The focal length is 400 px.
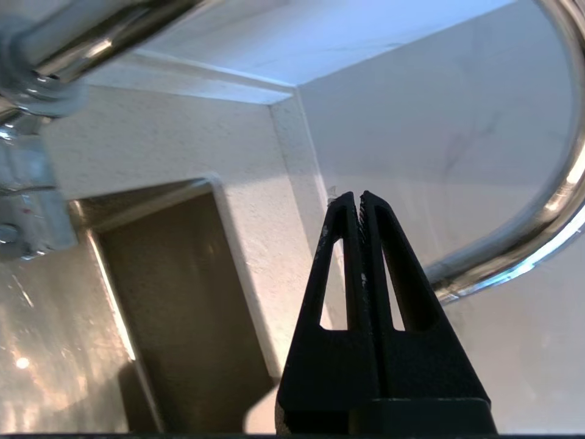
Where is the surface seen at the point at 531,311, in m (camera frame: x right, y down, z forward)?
(0.320, 0.124, 0.507)

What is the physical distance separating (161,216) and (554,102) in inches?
18.92

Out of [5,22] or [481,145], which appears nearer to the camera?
[5,22]

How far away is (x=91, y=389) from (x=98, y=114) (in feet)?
1.16

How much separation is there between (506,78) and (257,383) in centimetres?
47.3

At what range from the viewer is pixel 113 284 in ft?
1.73

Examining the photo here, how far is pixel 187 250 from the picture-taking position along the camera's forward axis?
0.48 meters

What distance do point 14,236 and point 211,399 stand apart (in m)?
0.38

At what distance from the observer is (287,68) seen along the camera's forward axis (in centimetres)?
46.6

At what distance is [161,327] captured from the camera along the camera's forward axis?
1.693 feet

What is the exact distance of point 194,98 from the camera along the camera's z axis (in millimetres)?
446

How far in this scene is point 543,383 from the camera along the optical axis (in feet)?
1.71

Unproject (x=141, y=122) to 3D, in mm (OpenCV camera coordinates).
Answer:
(-135, -87, 369)

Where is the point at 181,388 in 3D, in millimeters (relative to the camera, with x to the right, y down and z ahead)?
(-143, 219, 522)

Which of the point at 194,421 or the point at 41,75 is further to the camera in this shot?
the point at 194,421

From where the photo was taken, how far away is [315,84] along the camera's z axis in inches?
21.67

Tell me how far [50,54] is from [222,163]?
12.14 inches

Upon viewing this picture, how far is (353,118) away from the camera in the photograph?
54.1 centimetres

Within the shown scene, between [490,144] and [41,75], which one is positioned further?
[490,144]

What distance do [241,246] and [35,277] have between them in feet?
0.78

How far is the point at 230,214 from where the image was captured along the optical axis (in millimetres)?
467
